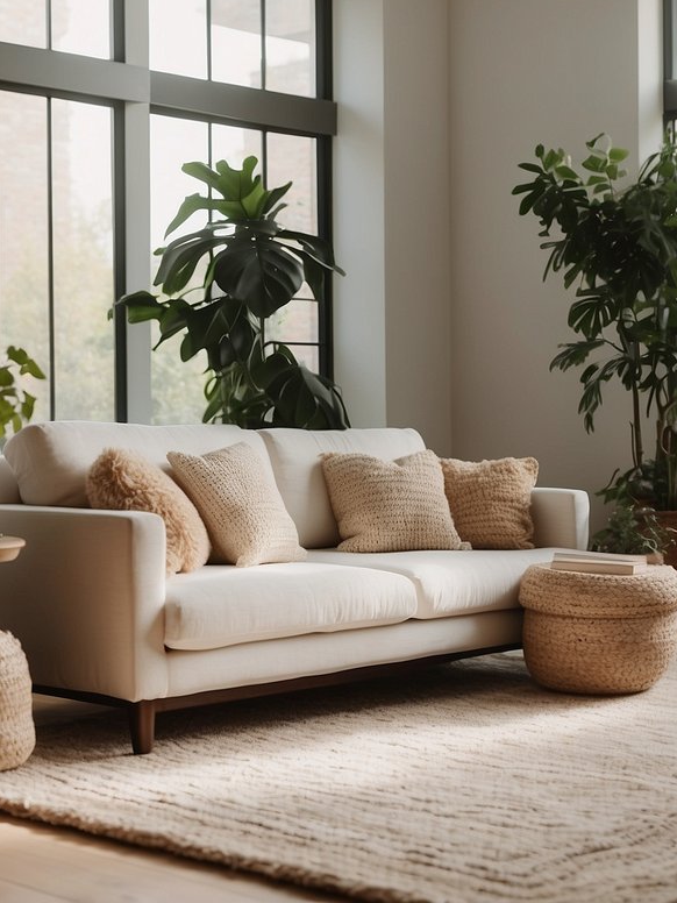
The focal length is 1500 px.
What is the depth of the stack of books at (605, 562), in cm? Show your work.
Edge pixels: (551, 561), (647, 567)
True size ≈ 32.1 cm
Size in pixels = √((647 − 551)² + (567 − 561)²) = 96 px
Distance from the camera = focal length × true size ÷ size in pixels = 1500 × 32.1 ÷ 96 = 501.6 cm
